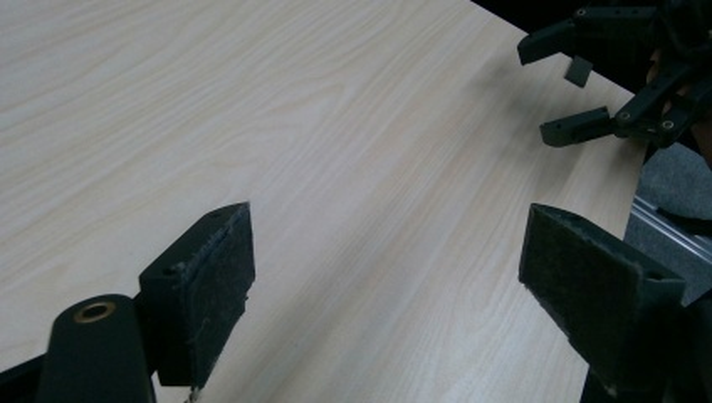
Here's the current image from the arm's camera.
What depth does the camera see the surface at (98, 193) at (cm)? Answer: About 20.4 cm.
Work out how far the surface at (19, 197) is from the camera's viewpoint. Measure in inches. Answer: About 7.7 in.
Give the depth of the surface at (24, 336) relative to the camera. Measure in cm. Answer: About 16.4 cm.
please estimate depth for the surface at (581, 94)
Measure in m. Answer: About 0.346 m.
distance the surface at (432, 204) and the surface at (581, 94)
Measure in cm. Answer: About 21.8 cm.
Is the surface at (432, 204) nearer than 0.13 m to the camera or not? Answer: No.
